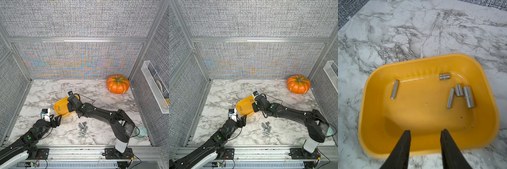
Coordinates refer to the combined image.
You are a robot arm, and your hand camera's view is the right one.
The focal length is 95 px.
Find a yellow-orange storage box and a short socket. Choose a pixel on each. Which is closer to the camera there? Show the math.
Yellow-orange storage box: at (367, 102), depth ≈ 19.3 cm
Short socket: at (444, 76), depth ≈ 24.0 cm
Compare the depths: 19.3 < 24.0
Answer: yellow-orange storage box
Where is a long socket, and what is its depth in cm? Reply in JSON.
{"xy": [394, 91], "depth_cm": 24.4}
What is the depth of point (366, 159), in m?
0.208
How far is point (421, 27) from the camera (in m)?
0.335
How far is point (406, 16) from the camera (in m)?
0.366
